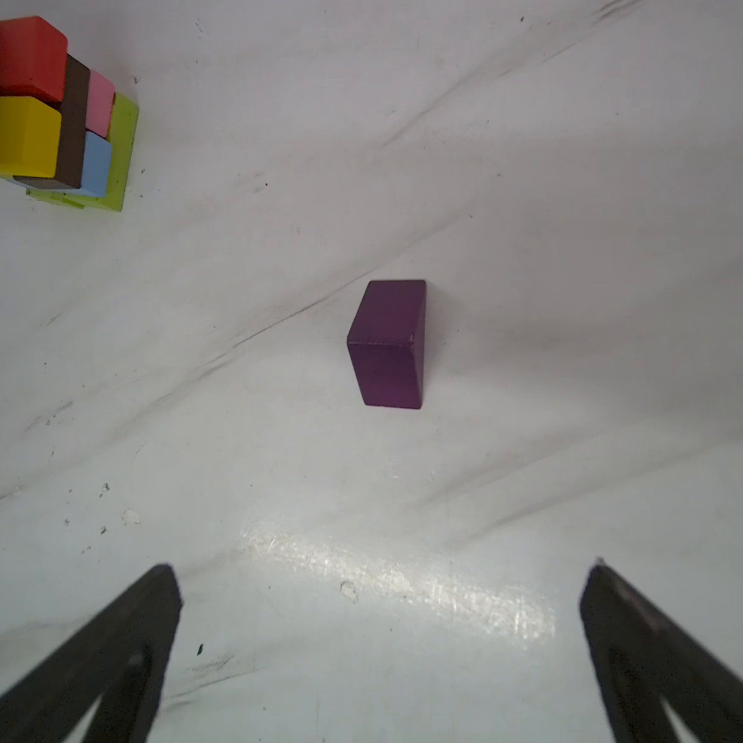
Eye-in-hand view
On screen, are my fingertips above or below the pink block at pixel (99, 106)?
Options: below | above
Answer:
below
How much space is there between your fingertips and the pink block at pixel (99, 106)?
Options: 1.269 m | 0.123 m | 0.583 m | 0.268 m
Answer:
0.268 m
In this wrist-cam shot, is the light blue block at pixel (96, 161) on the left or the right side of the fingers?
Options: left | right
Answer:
left
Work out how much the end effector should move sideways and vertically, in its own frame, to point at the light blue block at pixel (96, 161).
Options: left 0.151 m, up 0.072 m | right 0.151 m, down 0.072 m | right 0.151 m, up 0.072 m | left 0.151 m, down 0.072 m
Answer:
left 0.151 m, up 0.072 m
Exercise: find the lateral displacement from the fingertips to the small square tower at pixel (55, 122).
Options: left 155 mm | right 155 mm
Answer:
left 155 mm
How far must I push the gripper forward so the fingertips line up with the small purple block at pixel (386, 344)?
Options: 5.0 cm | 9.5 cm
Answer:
9.5 cm
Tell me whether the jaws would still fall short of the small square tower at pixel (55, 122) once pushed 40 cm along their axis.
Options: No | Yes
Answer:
No
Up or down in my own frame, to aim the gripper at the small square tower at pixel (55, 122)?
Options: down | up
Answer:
up
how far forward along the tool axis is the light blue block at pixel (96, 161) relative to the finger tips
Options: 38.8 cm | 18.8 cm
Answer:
18.8 cm
